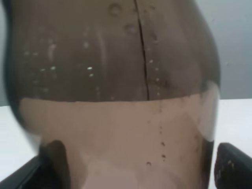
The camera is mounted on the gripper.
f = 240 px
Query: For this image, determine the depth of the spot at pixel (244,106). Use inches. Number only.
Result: 11.3
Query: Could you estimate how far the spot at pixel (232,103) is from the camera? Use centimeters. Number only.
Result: 29.5
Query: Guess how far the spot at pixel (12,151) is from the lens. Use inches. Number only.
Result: 10.9
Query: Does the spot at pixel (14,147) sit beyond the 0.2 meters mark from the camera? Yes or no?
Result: Yes.
